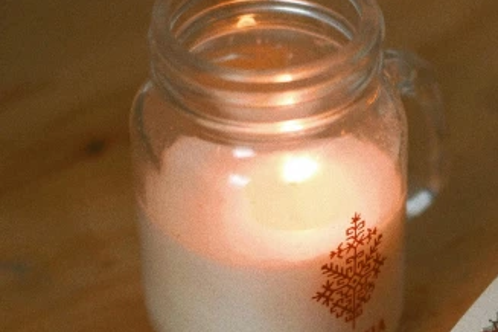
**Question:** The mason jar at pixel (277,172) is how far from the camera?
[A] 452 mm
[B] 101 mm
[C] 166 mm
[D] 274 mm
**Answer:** A

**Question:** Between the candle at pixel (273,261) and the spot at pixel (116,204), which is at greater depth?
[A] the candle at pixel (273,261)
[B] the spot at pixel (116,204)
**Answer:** B

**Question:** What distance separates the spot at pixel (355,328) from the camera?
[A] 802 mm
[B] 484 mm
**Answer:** B

